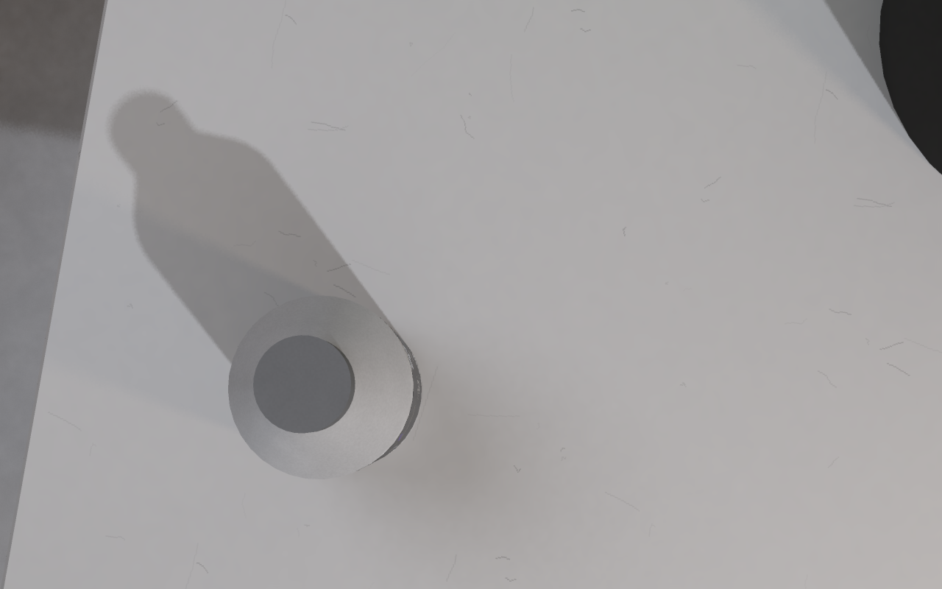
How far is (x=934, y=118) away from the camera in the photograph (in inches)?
18.92

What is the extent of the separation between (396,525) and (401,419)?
0.353 feet

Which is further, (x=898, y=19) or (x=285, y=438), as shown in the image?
(x=898, y=19)

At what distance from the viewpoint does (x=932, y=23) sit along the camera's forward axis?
45.4 centimetres

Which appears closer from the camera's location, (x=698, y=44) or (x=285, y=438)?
(x=285, y=438)

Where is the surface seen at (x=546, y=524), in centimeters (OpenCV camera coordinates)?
(3.1, 9.6, 49.6)

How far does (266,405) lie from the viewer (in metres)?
0.363

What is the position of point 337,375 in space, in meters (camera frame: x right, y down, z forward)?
(-0.041, 0.025, 0.364)

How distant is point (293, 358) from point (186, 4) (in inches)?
8.77

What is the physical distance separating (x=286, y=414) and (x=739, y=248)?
23.1cm

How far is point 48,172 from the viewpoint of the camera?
1169mm

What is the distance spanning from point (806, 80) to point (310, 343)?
0.268 meters

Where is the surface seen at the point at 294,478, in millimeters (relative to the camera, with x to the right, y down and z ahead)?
(-74, 77, 498)

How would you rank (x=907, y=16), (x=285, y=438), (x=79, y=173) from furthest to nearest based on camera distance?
1. (x=79, y=173)
2. (x=907, y=16)
3. (x=285, y=438)

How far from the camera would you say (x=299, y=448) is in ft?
1.273

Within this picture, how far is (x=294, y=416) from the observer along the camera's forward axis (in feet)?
1.189

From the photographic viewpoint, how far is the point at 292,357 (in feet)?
1.195

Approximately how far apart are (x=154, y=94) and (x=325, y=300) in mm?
165

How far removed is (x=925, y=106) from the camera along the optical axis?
48.3 cm

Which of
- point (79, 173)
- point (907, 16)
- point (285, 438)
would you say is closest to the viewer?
point (285, 438)

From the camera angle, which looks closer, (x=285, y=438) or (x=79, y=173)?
(x=285, y=438)

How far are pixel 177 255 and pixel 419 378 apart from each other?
0.120 m

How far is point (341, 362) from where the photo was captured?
364mm
